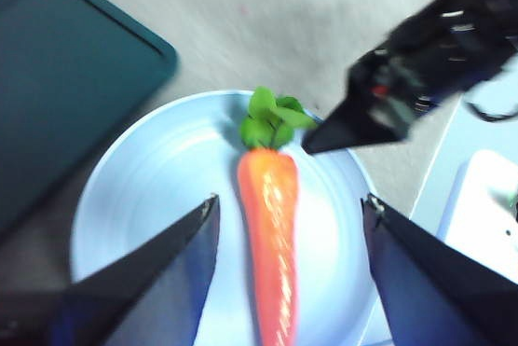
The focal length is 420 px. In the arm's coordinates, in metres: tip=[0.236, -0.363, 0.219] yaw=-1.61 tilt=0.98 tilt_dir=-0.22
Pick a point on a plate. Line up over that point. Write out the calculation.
Plate: pixel (179, 155)
Where the gripper would land: (218, 320)
Gap right in the image: about -0.045 m
Gap up in the image: about 0.118 m
Image right, in the arm's axes = (cos(yaw), sin(yaw)) = (cos(-1.61), sin(-1.61)) = (-0.039, -0.999)
Image up, in the arm's axes = (-sin(yaw), cos(yaw)) = (0.999, -0.039)
Move = gap right * image right + gap up * image up = -0.045 * (-0.039, -0.999) + 0.118 * (0.999, -0.039) = (0.120, 0.040) m
New position = tip + move = (0.236, -0.363) + (0.120, 0.040) = (0.356, -0.323) m
Length of the move = sqrt(0.120^2 + 0.040^2) = 0.126 m
Lined up before moving (within 0.02 m)? 0.126 >= 0.02, so no
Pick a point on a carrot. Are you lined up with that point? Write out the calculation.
Carrot: pixel (268, 174)
Where the gripper would land: (218, 320)
Gap right in the image: about 0.021 m
Gap up in the image: about 0.088 m
Image right, in the arm's axes = (cos(yaw), sin(yaw)) = (cos(-1.61), sin(-1.61)) = (-0.039, -0.999)
Image up, in the arm's axes = (-sin(yaw), cos(yaw)) = (0.999, -0.039)
Move = gap right * image right + gap up * image up = 0.021 * (-0.039, -0.999) + 0.088 * (0.999, -0.039) = (0.087, -0.024) m
New position = tip + move = (0.236, -0.363) + (0.087, -0.024) = (0.323, -0.387) m
Length of the move = sqrt(0.087^2 + (-0.024)^2) = 0.090 m
Lined up (within 0.02 m)? 0.090 >= 0.02, so no
